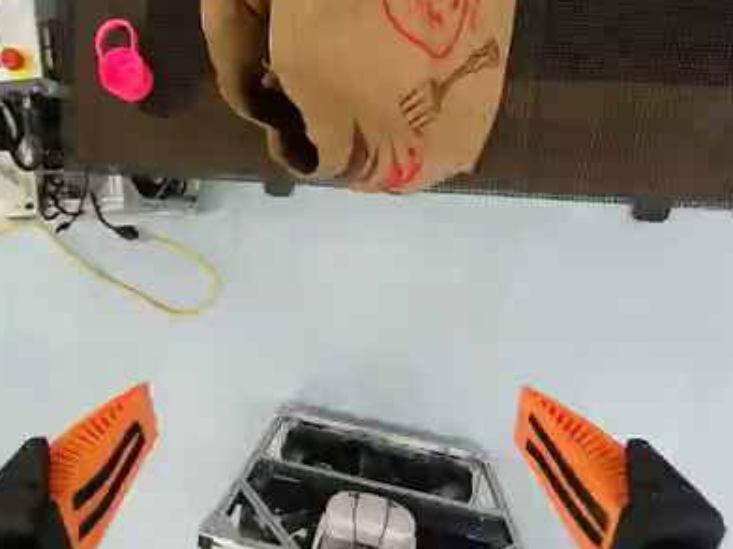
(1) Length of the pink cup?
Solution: Somewhere around 92 millimeters.
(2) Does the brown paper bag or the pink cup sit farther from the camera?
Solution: That's the pink cup.
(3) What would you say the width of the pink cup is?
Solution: The pink cup: about 50 millimeters.
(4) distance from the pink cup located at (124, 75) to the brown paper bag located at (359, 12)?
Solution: About 349 millimeters, straight-line.
